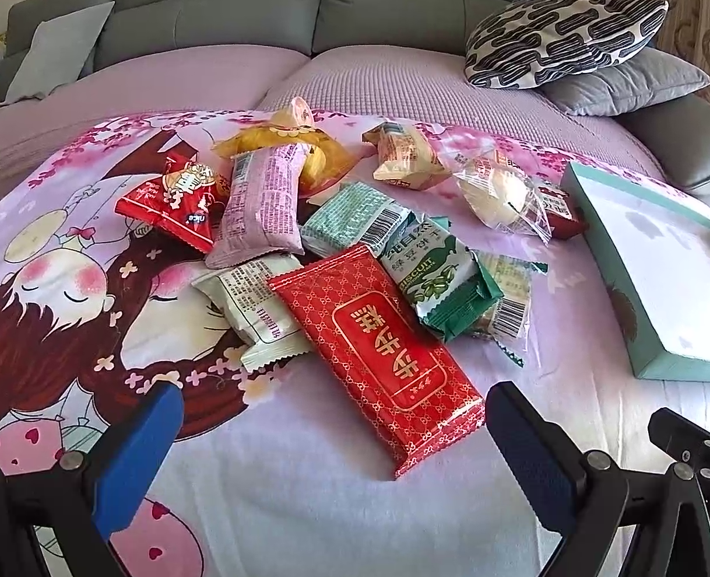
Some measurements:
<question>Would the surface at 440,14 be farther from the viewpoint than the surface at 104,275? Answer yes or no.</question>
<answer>yes</answer>
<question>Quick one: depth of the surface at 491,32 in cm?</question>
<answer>50.4 cm</answer>
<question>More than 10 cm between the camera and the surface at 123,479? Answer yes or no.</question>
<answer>no</answer>
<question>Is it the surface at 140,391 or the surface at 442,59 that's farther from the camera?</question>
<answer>the surface at 442,59</answer>
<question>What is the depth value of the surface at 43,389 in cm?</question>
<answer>13.9 cm</answer>
